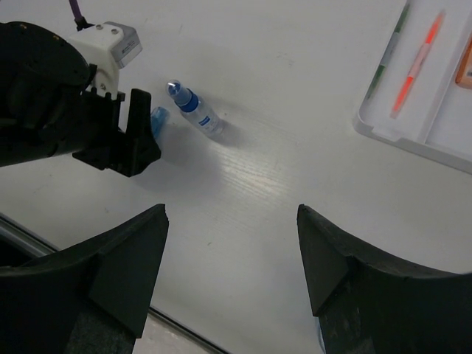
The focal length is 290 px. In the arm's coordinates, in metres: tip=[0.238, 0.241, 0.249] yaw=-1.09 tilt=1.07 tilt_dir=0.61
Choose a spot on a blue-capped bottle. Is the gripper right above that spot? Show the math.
Blue-capped bottle: pixel (195, 110)
Going straight down, the gripper lands at: (279, 222)
Gap right in the picture ≈ -0.081 m
Gap up in the picture ≈ 0.120 m
Picture right, in the arm's axes = (cos(yaw), sin(yaw)) = (cos(-1.09), sin(-1.09)) = (0.462, -0.887)
Picture up, in the arm's axes = (-sin(yaw), cos(yaw)) = (0.887, 0.462)
Move = gap right × picture right + gap up × picture up = -0.081 × (0.462, -0.887) + 0.120 × (0.887, 0.462) = (0.069, 0.127) m
Goal = tip + move = (0.238, 0.241) + (0.069, 0.127) = (0.307, 0.368) m
Length of the move = √(0.069² + 0.127²) = 0.145 m
Lined up (within 0.02 m)? 0.145 ≥ 0.02, so no
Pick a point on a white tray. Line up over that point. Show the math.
White tray: pixel (431, 127)
Going straight down, the gripper lands at: (279, 222)
Gap right in the picture ≈ 0.187 m
Gap up in the picture ≈ 0.114 m
Picture right, in the arm's axes = (cos(yaw), sin(yaw)) = (cos(-1.09), sin(-1.09)) = (0.462, -0.887)
Picture up, in the arm's axes = (-sin(yaw), cos(yaw)) = (0.887, 0.462)
Move = gap right × picture right + gap up × picture up = 0.187 × (0.462, -0.887) + 0.114 × (0.887, 0.462) = (0.188, -0.113) m
Goal = tip + move = (0.238, 0.241) + (0.188, -0.113) = (0.426, 0.128) m
Length of the move = √(0.188² + (-0.113)²) = 0.219 m
Lined up before moving (within 0.02 m)? 0.219 ≥ 0.02, so no
